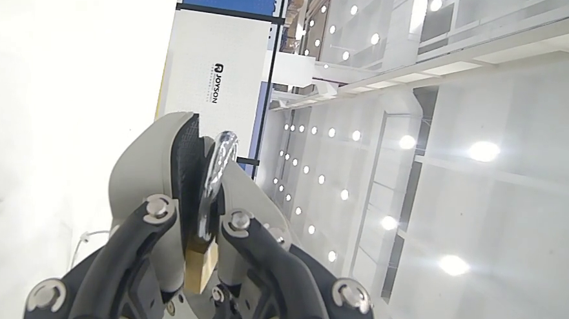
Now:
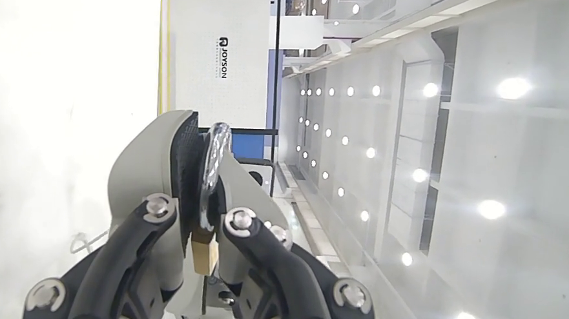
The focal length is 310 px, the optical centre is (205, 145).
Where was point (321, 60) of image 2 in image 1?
[308, 99]
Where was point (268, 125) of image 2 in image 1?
[251, 155]
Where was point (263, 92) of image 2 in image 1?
[250, 122]
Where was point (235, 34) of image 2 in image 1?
[230, 62]
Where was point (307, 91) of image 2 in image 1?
[290, 126]
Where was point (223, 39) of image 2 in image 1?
[218, 65]
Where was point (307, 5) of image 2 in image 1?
[300, 45]
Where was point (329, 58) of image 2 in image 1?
[315, 98]
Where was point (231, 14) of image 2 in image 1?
[230, 43]
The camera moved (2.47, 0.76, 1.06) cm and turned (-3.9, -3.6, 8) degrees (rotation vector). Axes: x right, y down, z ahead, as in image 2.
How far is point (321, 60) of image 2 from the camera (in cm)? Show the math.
Match in image 1: (308, 99)
Lens distortion: small
Corrected for the turn = (308, 99) rotated by (3.9, 3.6, -8) degrees = (322, 60)
Shift in x = 322 - 321 = 1 px, too small to triangulate
Depth: about 721.8 cm
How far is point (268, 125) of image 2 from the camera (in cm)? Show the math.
Match in image 1: (251, 155)
Lens distortion: small
Corrected for the turn = (251, 155) rotated by (3.9, 3.6, -8) degrees = (271, 126)
Shift in x = 271 - 268 = 3 px, too small to triangulate
Depth: about 321.6 cm
